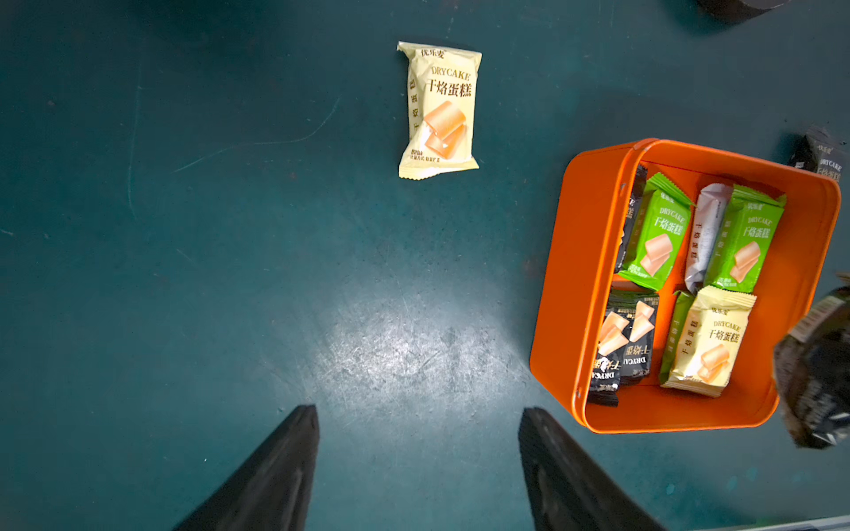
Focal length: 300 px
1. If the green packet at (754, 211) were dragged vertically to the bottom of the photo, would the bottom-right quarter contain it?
Yes.
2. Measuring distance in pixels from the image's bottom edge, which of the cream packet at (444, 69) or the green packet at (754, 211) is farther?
The cream packet.
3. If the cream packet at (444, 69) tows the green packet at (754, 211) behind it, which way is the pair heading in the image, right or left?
Left.
